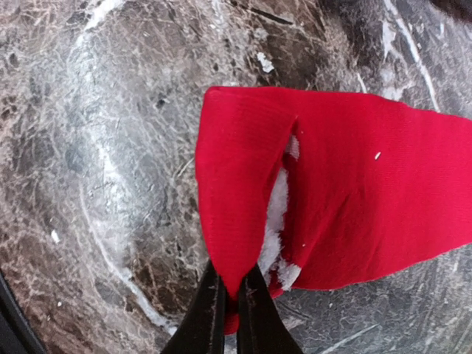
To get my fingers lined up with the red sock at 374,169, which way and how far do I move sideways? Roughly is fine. right: 2 inches
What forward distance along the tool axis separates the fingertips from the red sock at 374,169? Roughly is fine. 1 inch
